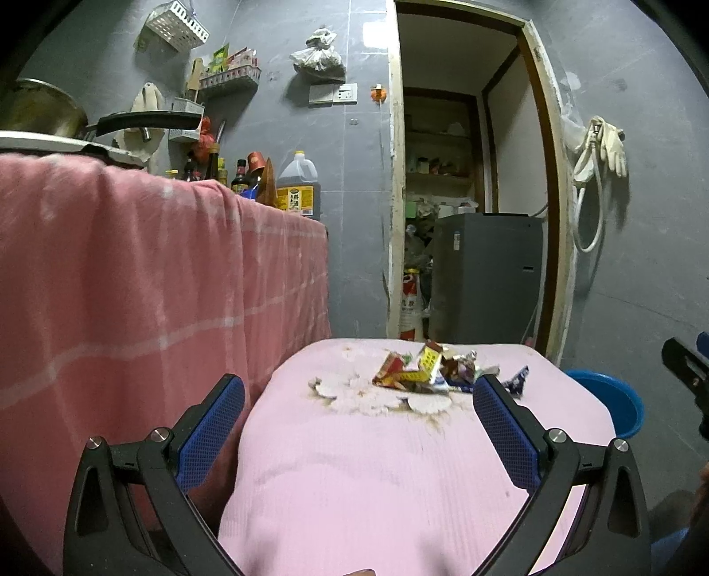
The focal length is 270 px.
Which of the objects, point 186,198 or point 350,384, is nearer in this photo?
point 186,198

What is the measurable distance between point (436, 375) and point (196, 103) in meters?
1.16

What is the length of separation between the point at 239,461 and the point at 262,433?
43mm

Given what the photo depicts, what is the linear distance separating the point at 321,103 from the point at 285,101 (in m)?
0.14

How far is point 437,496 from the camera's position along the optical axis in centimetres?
16.7

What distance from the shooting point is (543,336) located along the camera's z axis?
981 millimetres

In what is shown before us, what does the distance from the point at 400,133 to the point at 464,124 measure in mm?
1611

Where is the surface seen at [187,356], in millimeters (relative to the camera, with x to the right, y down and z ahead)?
(-141, 48, 192)

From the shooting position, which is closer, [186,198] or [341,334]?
[186,198]

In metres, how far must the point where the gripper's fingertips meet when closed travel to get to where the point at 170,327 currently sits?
0.14

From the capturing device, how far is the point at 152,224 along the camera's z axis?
14.0 centimetres

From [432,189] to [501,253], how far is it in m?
1.06

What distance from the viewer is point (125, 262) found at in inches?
4.68

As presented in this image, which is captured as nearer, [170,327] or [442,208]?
[170,327]

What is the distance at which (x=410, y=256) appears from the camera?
1873 millimetres

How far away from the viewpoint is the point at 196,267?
200mm

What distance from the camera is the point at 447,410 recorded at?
0.890ft

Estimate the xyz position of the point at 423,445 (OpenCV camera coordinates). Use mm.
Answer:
(64, 138, 225)

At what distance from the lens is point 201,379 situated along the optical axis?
0.21 meters

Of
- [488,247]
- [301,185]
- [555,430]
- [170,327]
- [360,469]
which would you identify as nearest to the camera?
[555,430]

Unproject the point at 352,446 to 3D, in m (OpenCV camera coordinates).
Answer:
(-0.003, 0.139, 0.230)

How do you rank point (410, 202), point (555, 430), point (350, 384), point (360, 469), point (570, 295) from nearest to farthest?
1. point (555, 430)
2. point (360, 469)
3. point (350, 384)
4. point (570, 295)
5. point (410, 202)

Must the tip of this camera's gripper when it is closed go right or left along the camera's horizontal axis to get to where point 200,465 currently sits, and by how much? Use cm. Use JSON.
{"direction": "left", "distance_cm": 5.1}

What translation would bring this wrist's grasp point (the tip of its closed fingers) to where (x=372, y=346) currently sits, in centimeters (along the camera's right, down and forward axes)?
(3.0, 4.9, 34.6)

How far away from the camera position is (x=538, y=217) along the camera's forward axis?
1225 millimetres

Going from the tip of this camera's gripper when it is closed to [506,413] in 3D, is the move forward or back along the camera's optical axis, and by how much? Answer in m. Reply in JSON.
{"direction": "back", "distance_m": 0.052}

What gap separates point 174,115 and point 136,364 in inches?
14.79
